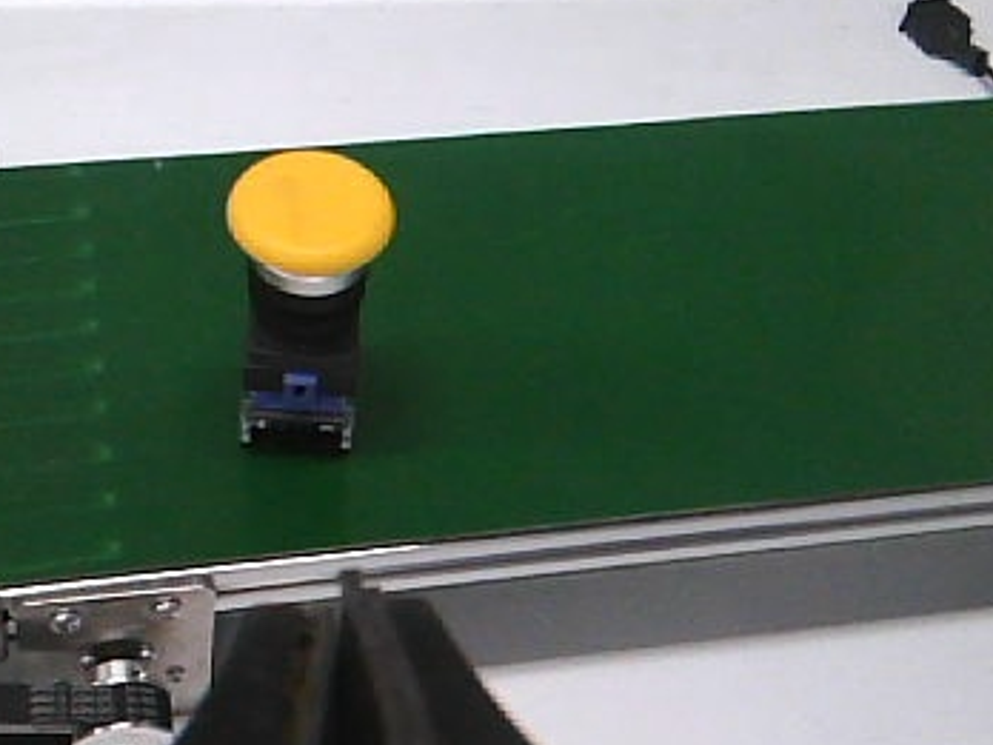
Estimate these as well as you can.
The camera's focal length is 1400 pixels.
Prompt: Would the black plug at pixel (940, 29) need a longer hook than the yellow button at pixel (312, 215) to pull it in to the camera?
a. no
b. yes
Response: b. yes

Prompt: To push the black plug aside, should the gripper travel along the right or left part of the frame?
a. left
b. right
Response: b. right

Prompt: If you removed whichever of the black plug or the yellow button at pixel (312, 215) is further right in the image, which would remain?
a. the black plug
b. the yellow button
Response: b. the yellow button

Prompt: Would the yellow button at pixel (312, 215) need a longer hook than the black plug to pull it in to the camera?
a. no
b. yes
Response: a. no

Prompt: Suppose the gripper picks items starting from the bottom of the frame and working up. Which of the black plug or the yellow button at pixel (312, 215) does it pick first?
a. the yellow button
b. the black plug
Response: a. the yellow button

